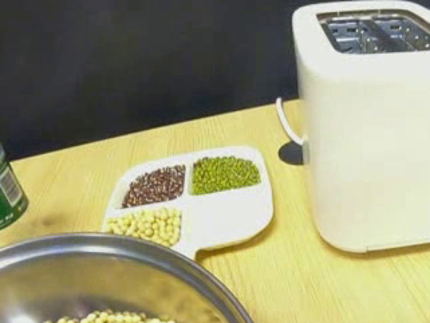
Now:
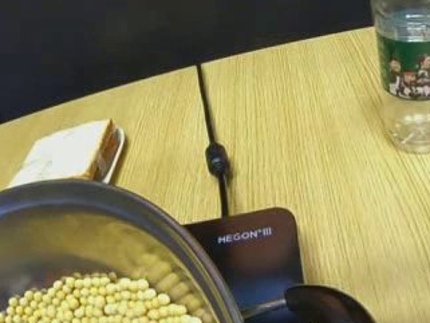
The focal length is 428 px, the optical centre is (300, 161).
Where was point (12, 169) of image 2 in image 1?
out of view
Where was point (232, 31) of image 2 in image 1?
out of view
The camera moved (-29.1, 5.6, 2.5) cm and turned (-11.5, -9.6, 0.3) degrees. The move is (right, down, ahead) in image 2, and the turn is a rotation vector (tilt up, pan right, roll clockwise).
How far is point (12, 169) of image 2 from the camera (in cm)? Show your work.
In image 1: out of view, so can't triangulate
Depth ≈ 42.6 cm
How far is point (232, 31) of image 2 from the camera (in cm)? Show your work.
In image 1: out of view, so can't triangulate
Depth ≈ 54.1 cm
